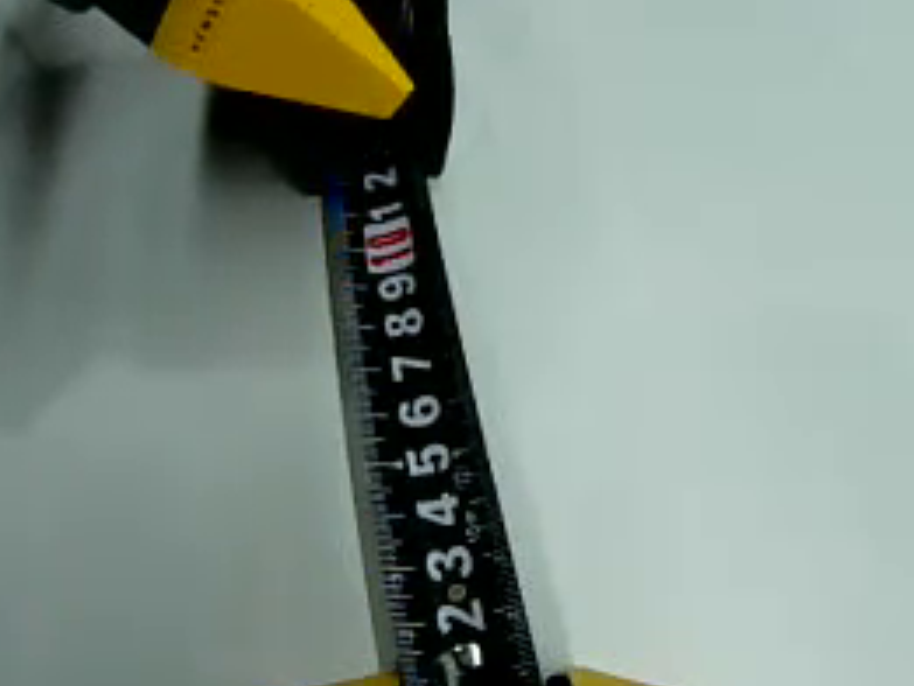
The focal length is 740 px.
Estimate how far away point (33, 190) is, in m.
0.192
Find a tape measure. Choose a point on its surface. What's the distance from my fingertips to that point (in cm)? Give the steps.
Where the fingertips would meet: at (505, 645), depth ≈ 12.5 cm
Tape measure: at (432, 530), depth ≈ 11.7 cm
Ahead = object depth − fingertip depth = 11.7 − 12.5 = -0.8 cm
Right of the fingertips ≈ -1.2 cm
Down from the fingertips ≈ -2.5 cm
Distance = √(ahead² + right² + down²) = √((-0.8)² + (-1.2)² + (-2.5)²) = 2.9 cm
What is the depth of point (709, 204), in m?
0.183
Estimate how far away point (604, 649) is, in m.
0.132
